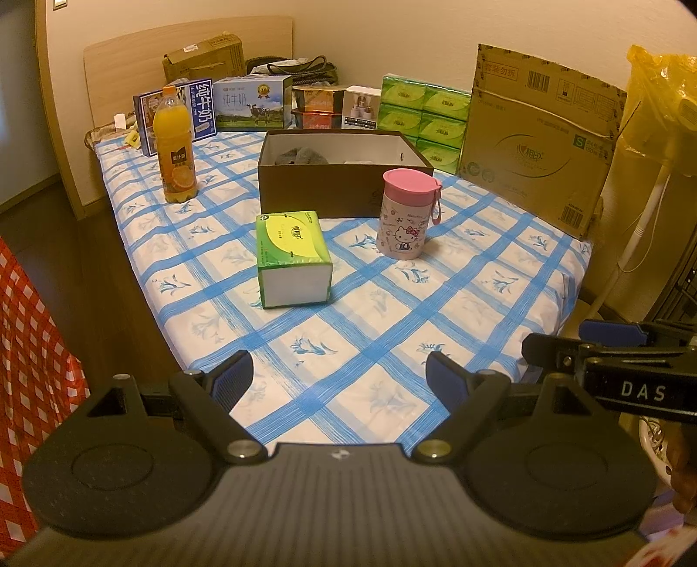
Q1. Can you tell how far the pink Hello Kitty cup near column 407, row 214 is from the camera? Measure in meters. A rough figure will do. Leave out the unit.
A1. 0.51

Q2. Can you tell how far the green tissue pack near column 293, row 257 is from the camera? Measure in meters. A rough figure will do. Leave out the unit.
A2. 0.42

Q3. Can you tell how far the large cardboard carton near column 545, row 140 is from the camera? Measure in meters. A rough figure will do. Leave out the unit.
A3. 0.62

Q4. Can you tell how far the blue-checked table near column 392, row 349 is from the camera? Measure in meters. A rough figure will do. Leave out the unit.
A4. 0.42

Q5. Can you tell how far the open brown box near column 340, row 175 is from the camera? Measure in meters. A rough figure will do. Leave out the unit.
A5. 0.59

Q6. Can you tell how far the orange juice bottle near column 174, row 146 is from the camera? Measure in meters. A rough figure will do. Leave out the unit.
A6. 0.61

